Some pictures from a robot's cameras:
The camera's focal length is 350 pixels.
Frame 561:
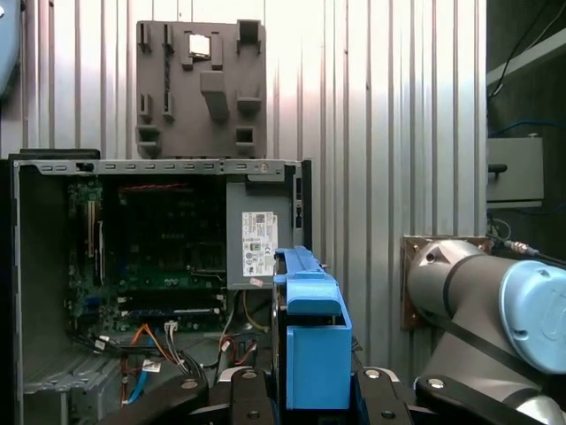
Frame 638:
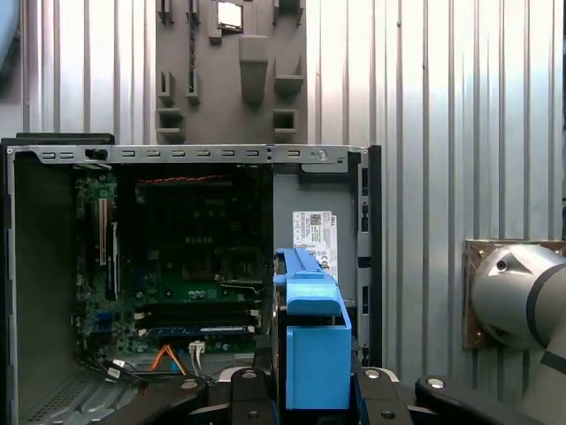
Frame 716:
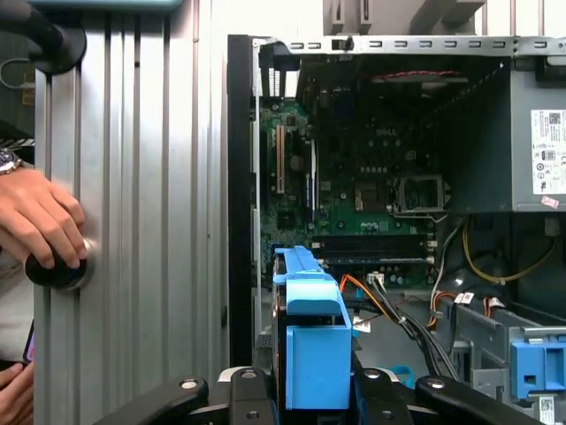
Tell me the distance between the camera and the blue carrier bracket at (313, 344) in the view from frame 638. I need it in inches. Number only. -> 4.3
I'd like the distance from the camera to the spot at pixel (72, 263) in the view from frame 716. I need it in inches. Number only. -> 17.0
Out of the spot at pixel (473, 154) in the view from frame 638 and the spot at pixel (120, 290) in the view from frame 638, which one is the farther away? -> spot at pixel (473, 154) in the view from frame 638
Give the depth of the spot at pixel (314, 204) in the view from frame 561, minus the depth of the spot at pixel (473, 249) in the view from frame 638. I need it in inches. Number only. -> 3.3
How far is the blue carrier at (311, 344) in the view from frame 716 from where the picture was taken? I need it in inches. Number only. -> 4.4
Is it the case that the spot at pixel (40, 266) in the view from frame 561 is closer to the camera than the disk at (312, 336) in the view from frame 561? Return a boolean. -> False
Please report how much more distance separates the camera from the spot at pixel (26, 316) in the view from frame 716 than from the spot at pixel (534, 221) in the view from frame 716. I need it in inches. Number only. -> 8.9
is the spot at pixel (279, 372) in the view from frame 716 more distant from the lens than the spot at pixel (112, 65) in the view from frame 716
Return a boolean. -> False
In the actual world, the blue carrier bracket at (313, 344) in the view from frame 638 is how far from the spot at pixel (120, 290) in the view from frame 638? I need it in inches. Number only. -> 13.9
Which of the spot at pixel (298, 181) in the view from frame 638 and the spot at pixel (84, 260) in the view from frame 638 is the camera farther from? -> spot at pixel (84, 260) in the view from frame 638
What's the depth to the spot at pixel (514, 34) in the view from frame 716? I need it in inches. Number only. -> 19.0
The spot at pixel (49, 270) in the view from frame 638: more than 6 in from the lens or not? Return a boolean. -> True
